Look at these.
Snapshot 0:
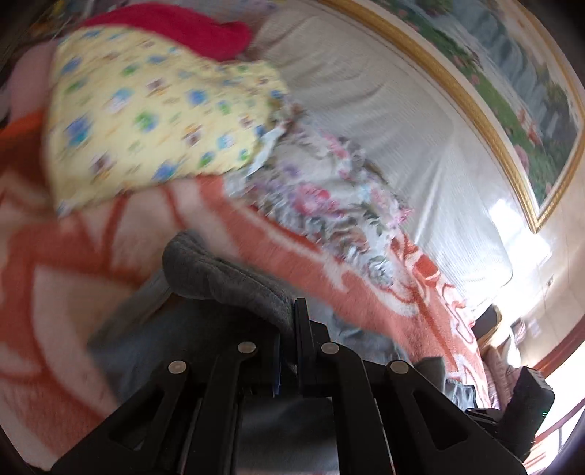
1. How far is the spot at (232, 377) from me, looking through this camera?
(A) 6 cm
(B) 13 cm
(A)
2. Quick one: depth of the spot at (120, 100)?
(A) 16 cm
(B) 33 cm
(A)
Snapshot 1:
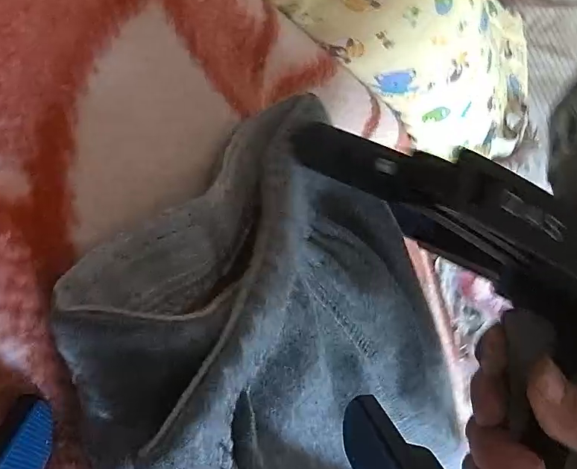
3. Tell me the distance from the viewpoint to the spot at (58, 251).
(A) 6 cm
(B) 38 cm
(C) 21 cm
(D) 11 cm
(D)
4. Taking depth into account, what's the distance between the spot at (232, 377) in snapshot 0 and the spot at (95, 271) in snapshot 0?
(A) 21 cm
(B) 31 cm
(A)
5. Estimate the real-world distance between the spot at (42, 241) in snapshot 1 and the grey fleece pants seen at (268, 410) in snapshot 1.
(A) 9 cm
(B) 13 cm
(A)
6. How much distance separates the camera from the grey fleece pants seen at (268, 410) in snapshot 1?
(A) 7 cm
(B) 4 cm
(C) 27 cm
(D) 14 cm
(D)
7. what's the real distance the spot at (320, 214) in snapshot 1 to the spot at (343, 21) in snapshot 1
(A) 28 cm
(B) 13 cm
(B)
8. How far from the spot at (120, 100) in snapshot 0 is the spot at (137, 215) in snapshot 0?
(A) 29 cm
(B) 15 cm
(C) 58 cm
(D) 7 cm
(B)
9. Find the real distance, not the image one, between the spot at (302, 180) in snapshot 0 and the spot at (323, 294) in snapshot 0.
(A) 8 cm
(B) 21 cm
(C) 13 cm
(B)
